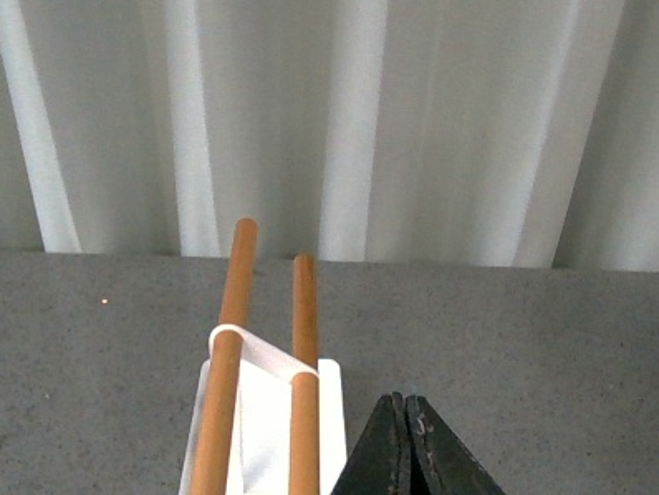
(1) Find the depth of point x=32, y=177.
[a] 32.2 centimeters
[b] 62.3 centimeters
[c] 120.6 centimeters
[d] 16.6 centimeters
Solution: [b] 62.3 centimeters
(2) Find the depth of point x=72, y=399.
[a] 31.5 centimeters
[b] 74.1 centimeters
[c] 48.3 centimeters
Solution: [c] 48.3 centimeters
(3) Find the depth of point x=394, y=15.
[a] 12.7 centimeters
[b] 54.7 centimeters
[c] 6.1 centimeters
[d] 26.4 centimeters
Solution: [b] 54.7 centimeters
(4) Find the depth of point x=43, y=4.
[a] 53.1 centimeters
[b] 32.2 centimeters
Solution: [a] 53.1 centimeters
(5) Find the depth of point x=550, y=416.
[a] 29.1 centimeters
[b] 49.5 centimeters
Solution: [b] 49.5 centimeters
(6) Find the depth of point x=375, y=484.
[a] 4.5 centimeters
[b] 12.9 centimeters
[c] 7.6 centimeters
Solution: [c] 7.6 centimeters
